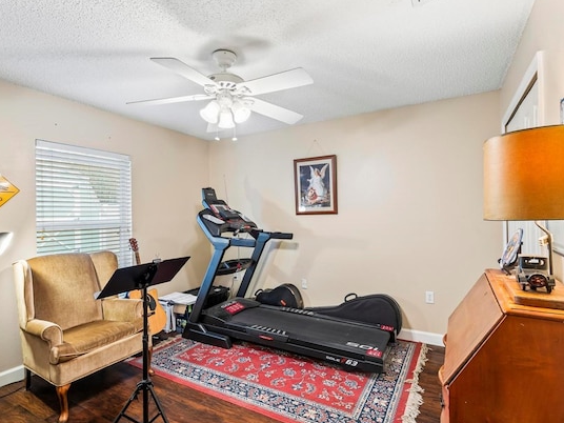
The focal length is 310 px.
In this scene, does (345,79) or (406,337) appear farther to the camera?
(406,337)

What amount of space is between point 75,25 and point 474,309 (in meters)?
2.59

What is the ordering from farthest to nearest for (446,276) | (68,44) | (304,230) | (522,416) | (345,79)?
(304,230) > (446,276) > (345,79) > (68,44) > (522,416)

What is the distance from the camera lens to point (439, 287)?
3187 mm

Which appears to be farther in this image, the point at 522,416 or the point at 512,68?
the point at 512,68

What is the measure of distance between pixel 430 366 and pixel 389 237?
4.21 feet

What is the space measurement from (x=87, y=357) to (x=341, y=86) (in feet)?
9.70

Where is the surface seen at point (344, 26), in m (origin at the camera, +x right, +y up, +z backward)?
(0.38, 1.12, -1.90)

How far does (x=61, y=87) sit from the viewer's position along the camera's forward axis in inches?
107

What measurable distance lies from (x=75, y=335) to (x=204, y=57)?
2301mm

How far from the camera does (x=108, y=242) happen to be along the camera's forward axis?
3387 mm

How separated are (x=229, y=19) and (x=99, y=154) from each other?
2266 mm

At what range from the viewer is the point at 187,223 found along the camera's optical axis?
4.32 meters

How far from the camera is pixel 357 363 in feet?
8.25

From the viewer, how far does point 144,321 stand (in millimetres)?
1936

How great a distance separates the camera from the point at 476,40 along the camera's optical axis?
2.07 meters

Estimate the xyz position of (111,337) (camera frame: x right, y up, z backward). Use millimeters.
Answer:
(-1319, -970, -2401)

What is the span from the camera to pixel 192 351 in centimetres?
305

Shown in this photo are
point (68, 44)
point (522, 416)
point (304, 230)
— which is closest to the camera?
point (522, 416)

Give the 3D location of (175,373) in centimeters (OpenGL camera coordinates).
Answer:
(-91, -137, -265)

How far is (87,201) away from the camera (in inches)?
126

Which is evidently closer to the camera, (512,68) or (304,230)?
(512,68)

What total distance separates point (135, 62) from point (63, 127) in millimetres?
1263
